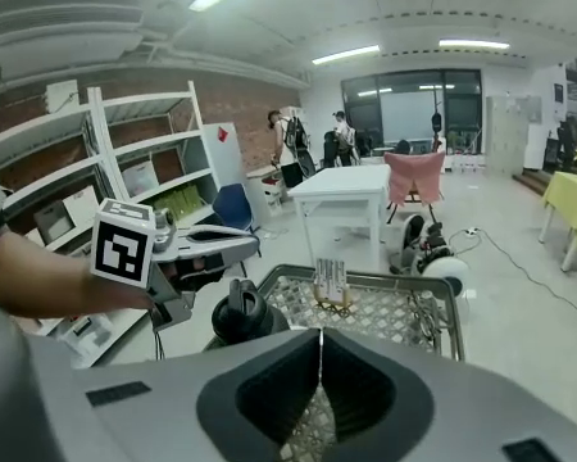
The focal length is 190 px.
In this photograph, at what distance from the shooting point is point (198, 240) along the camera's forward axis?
259mm

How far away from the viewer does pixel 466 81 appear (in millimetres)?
2543

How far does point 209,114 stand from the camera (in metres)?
2.668

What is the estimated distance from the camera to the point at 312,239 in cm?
226.5

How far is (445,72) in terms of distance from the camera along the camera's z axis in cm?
272.1

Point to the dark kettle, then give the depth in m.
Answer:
[242,315], 0.280 m

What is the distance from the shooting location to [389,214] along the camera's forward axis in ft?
7.601

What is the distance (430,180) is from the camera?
162.1 cm

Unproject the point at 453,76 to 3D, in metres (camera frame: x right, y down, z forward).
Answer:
(3.492, -3.552, 2.663)

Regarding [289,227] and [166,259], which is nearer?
[166,259]

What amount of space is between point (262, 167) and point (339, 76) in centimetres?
310.7

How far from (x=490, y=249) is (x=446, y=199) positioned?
1.392 m

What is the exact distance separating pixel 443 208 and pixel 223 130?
9.923ft

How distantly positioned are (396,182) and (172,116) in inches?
111.98

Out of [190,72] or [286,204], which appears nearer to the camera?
[190,72]

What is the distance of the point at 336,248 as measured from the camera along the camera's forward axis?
197.0cm

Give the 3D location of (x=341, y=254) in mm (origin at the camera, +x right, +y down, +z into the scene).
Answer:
(522, 237, 1847)

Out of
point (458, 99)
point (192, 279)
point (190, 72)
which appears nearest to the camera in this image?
point (192, 279)
